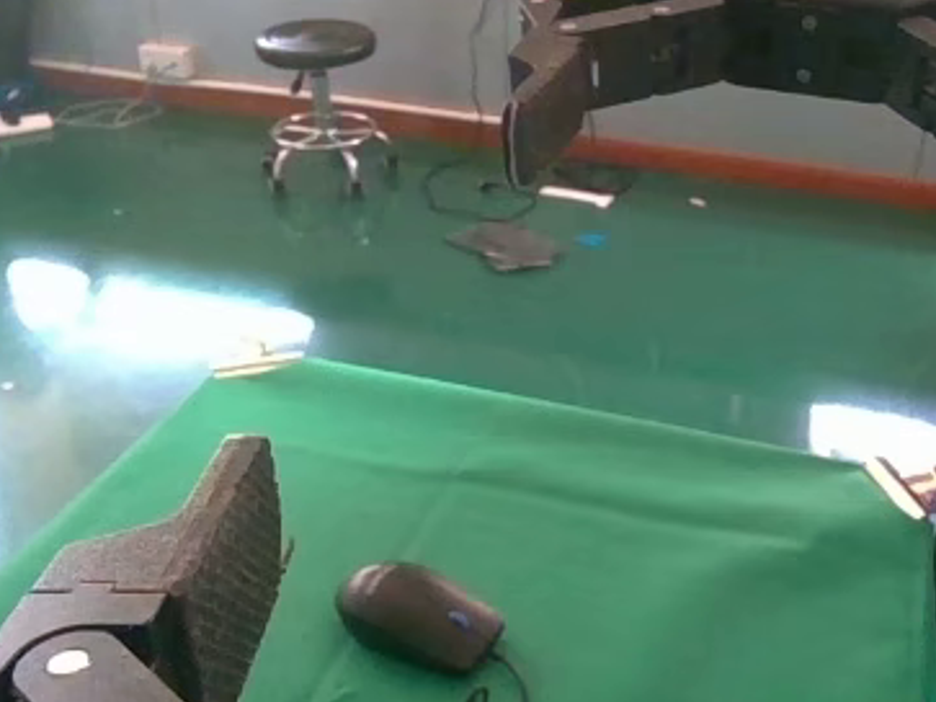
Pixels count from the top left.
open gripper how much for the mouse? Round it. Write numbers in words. six centimetres
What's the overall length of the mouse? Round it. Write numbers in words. eleven centimetres
